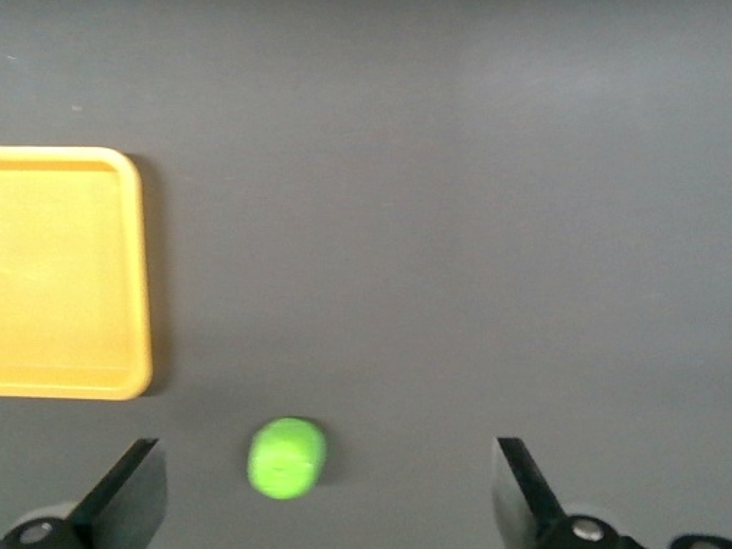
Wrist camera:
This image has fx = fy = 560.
Operator: For this image, determine the depth of the spot at (79, 437). Tell me briefly.
Robot: It's 0.630 m away.
Operator: need distance the spot at (79, 437) to the spot at (241, 25)
Tell me briefly.
Robot: That's roughly 0.486 m.
Operator: The spot at (273, 235) is how far from the spot at (216, 121)? Tell me briefly.
Robot: Best guess: 0.128 m.
Operator: How far does the camera sit from the spot at (95, 188)? Tell me briefly.
Robot: About 0.573 m.
Operator: Depth of the spot at (496, 196) from the viewer? Tell me briefly.
Robot: Looks like 0.564 m.
Operator: Depth reading at the spot at (273, 235)? Tell me briefly.
Robot: The spot at (273, 235) sits about 0.579 m away.
Operator: i need the depth for the spot at (56, 291)
Tell me briefly.
Robot: Estimated at 0.596 m.
Operator: is the spot at (241, 25) further away than 0.23 m from cam
Robot: Yes
